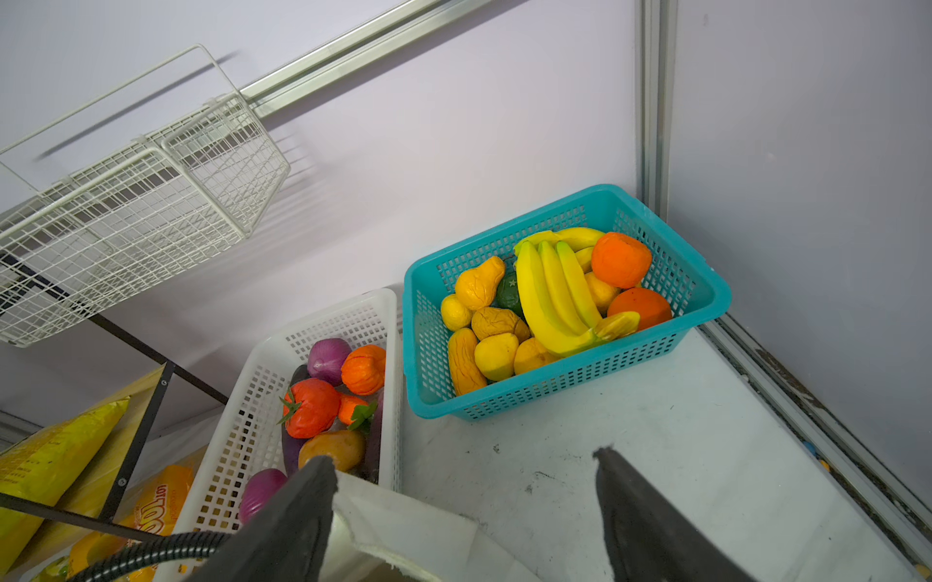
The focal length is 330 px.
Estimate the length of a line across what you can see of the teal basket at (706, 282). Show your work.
Real size ≈ 35.7 cm
Edge pixels: (403, 349), (693, 248)
Apparent size = √((693 - 403)² + (349 - 248)²) = 307 px
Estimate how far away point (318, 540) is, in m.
0.085
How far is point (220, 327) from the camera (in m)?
0.559
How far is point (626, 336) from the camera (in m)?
0.325
